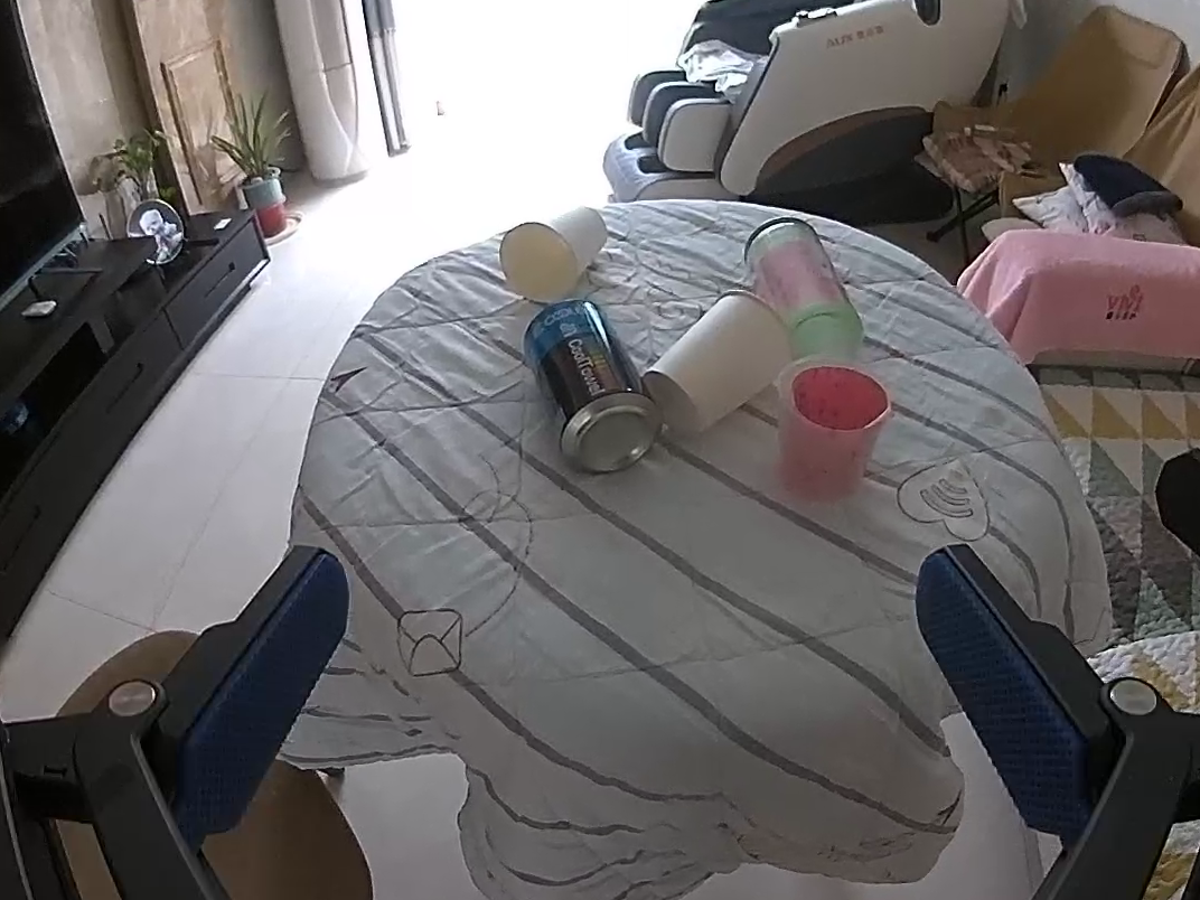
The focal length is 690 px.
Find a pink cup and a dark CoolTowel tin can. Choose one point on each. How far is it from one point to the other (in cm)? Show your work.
Pink cup: pixel (832, 405), depth ≈ 41.6 cm
Dark CoolTowel tin can: pixel (608, 415), depth ≈ 40.0 cm
Offset across the image ≈ 13.9 cm
Depth offset = 41.6 - 40.0 = 1.6 cm
Straight-line distance = √(offset across the image² + depth offset²) = √(13.9² + 1.6²) = 14.0 cm
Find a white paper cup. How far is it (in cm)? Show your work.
Pixel: (732, 355)
Edge pixels: (665, 421), (774, 312)
Span in the image = √((774 - 665)² + (421 - 312)²) = 154 px
True span ≈ 10.2 cm
Depth = focal length · true span / span in the image = 690 · 10.2 / 154 = 45.7 cm
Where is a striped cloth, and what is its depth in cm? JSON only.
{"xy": [676, 673], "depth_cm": 31.7}
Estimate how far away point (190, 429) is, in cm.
148.8
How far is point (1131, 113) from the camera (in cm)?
144.4
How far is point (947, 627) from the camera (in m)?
0.094
